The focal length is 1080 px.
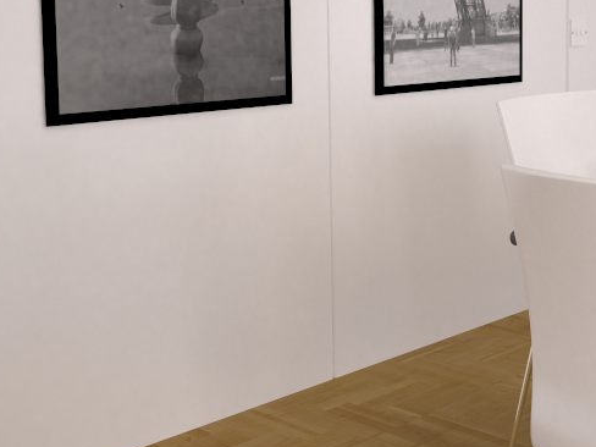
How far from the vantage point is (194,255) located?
9.97ft

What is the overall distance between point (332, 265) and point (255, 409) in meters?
0.49

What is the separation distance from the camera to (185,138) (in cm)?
296

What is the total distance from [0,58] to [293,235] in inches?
41.7

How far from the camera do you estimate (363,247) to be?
11.4ft

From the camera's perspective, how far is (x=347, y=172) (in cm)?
339

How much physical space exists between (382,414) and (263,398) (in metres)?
0.36

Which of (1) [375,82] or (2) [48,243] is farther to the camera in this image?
(1) [375,82]

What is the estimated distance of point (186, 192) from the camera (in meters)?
2.99

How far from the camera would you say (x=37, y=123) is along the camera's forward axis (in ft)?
8.75

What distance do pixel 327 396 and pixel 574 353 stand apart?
5.88 feet

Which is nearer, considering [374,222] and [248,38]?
[248,38]

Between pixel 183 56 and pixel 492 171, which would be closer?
pixel 183 56

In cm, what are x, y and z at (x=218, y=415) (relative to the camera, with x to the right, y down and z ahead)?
(-22, 54, 317)

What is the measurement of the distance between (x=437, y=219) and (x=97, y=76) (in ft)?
4.69

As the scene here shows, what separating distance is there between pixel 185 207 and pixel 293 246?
0.43 meters

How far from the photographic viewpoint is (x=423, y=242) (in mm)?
3680

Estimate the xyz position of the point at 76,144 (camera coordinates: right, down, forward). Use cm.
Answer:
(-54, -20, 274)

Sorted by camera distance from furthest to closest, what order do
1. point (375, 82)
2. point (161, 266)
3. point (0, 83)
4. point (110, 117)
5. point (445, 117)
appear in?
1. point (445, 117)
2. point (375, 82)
3. point (161, 266)
4. point (110, 117)
5. point (0, 83)

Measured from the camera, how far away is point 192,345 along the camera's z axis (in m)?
3.08

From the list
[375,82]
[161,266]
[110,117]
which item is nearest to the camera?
[110,117]

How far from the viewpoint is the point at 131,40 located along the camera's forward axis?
278 cm

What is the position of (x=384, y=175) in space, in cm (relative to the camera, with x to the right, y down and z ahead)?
(28, -16, 351)
